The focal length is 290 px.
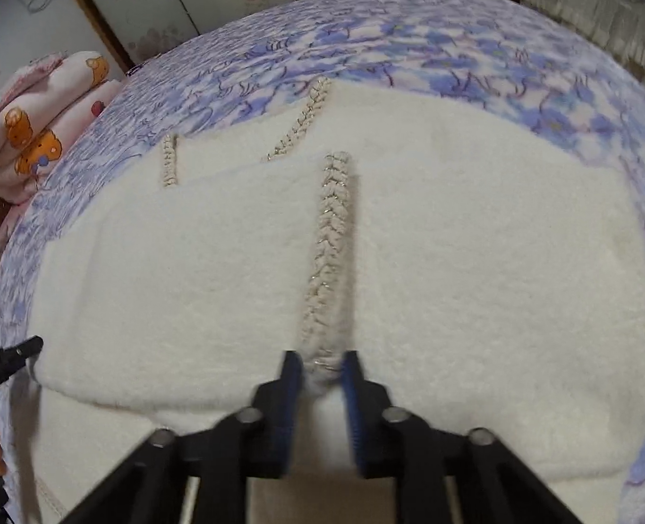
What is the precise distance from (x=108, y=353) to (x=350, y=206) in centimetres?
19.0

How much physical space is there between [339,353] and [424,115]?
0.178 m

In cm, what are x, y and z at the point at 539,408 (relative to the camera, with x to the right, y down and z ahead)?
(9.4, 6.0, 8.6)

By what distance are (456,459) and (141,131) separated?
1.810 feet

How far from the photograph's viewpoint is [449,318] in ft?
0.392

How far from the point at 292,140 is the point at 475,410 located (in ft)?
0.700

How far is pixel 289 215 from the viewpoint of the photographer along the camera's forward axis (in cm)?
16.6

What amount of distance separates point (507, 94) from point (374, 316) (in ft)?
0.814

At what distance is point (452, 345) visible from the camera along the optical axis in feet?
0.372

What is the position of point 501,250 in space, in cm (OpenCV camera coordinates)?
(9.0, -0.7, 12.6)

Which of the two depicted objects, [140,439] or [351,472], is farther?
[140,439]

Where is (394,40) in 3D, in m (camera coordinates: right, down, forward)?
(0.099, -0.310, 0.306)

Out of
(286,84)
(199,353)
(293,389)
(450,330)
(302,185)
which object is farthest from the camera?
(286,84)

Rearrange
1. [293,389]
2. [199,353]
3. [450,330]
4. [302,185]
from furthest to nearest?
[302,185]
[199,353]
[450,330]
[293,389]

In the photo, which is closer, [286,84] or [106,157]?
[286,84]

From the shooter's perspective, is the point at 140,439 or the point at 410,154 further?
the point at 410,154

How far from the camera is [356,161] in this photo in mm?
183

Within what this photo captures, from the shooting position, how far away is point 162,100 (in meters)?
0.448

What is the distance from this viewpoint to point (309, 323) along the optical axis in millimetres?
126

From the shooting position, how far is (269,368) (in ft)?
0.420

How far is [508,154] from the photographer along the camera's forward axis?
0.154 meters

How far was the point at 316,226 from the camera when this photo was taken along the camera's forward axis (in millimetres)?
156

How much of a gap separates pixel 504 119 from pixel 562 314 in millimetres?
157
